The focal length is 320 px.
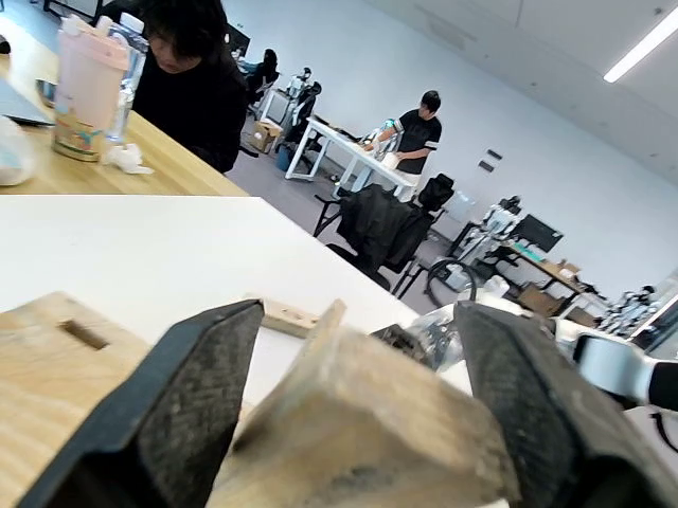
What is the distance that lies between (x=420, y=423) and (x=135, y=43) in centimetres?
76.5

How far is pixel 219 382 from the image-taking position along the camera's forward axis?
7.0 cm

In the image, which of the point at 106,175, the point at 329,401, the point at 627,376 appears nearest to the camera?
the point at 329,401

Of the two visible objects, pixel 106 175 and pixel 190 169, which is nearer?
pixel 106 175

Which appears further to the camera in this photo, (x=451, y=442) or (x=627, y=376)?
(x=627, y=376)

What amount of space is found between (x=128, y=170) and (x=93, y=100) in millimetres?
111

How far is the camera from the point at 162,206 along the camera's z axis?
49.9cm

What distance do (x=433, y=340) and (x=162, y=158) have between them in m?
0.665

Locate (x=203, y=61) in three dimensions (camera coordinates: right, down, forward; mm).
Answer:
(-416, -620, 921)

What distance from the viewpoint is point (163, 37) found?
86.1 cm

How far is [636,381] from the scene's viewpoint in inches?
11.74

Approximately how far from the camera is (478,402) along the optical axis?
74 mm

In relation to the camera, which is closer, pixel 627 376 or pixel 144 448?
pixel 144 448

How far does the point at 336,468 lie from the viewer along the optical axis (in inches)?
2.76

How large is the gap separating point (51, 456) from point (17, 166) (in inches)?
14.90

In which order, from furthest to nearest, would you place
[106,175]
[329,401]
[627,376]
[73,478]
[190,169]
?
[190,169] > [106,175] > [627,376] > [329,401] > [73,478]

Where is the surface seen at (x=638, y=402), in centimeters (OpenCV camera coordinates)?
(27.1, 11.7, 29.8)

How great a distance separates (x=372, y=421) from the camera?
6.4 centimetres

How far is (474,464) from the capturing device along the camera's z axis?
0.066 meters

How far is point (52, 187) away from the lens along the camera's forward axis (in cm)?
42.5

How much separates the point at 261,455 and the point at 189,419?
0.024 m

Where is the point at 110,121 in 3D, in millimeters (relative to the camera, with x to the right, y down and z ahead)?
(-384, -253, 517)

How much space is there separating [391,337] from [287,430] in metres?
0.238
